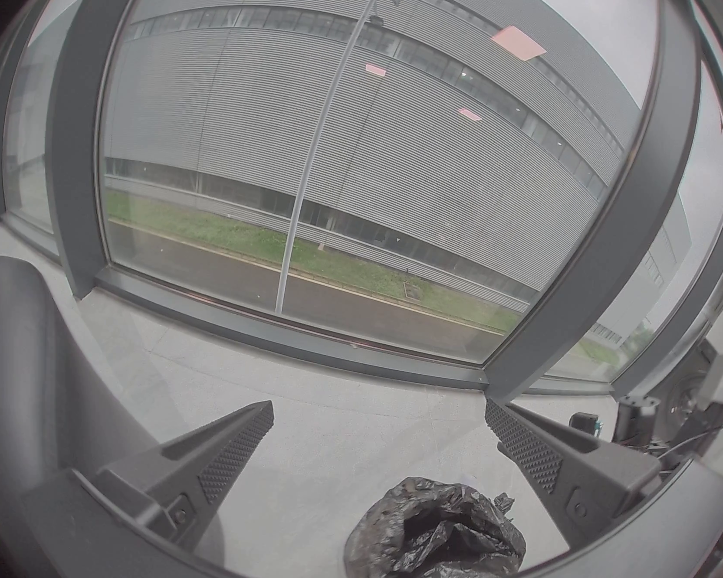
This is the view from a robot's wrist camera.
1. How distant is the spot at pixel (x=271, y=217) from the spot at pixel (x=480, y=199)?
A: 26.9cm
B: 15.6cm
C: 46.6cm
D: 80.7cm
C
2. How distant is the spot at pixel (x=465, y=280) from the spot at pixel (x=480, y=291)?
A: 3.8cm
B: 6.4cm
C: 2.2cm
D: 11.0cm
B
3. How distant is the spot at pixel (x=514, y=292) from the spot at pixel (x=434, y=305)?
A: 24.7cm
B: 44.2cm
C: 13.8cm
A
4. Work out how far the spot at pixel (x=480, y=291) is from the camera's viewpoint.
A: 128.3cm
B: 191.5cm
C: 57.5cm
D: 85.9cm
C
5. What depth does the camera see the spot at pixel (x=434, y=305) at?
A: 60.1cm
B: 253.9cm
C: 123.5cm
A
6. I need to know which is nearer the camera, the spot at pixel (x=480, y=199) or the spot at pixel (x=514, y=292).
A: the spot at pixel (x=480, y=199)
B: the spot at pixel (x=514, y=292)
A
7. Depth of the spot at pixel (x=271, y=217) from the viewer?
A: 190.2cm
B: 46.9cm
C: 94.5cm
B
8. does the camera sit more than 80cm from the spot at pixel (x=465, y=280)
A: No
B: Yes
A
